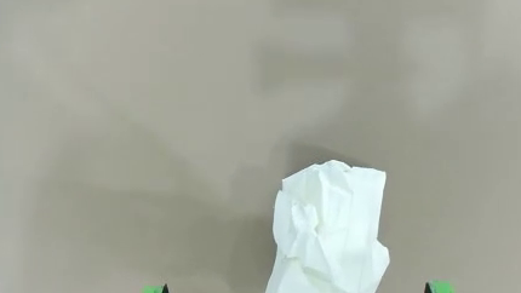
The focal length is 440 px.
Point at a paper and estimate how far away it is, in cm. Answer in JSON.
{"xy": [332, 262], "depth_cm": 14.6}
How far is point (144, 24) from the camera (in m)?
0.16
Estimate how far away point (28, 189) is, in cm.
18.4
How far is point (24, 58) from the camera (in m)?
0.17
